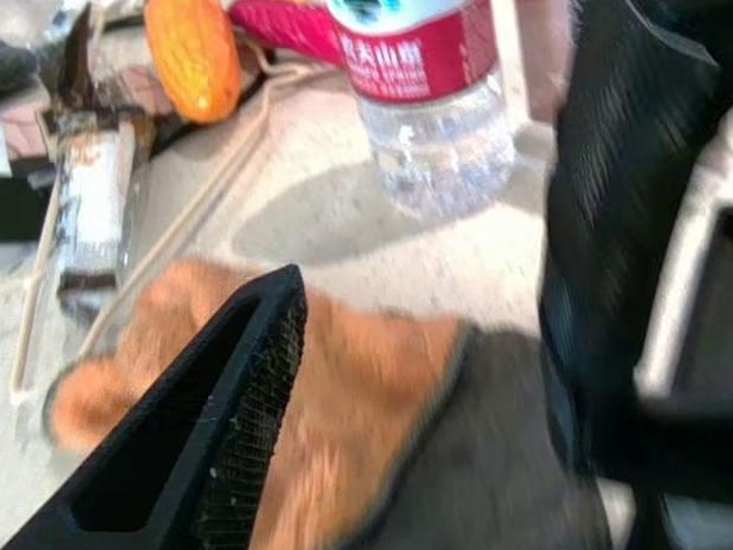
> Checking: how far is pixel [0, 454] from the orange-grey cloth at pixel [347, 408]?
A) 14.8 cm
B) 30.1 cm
A) 14.8 cm
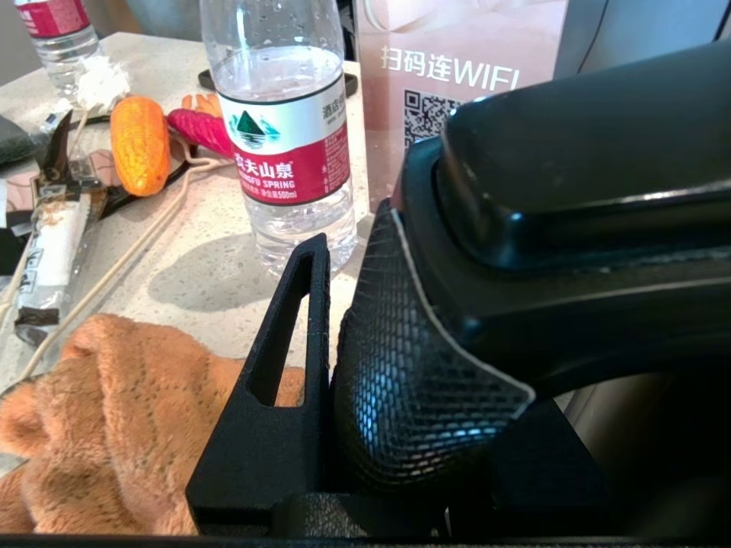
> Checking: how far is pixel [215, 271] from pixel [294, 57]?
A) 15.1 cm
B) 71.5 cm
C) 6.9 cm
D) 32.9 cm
A) 15.1 cm
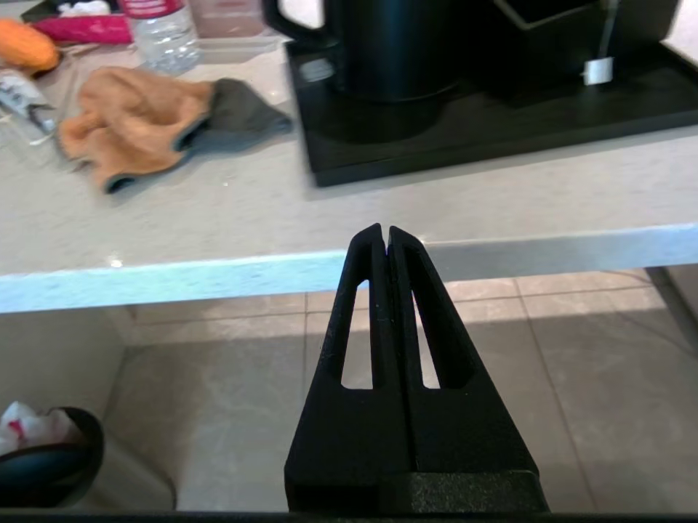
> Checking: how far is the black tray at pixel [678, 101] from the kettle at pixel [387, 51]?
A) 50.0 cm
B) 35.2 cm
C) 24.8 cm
C) 24.8 cm
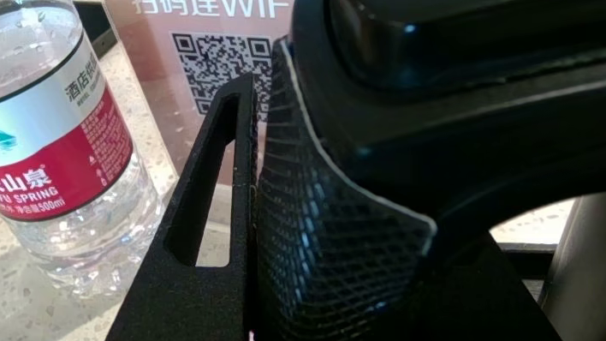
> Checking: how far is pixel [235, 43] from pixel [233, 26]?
0.8 cm
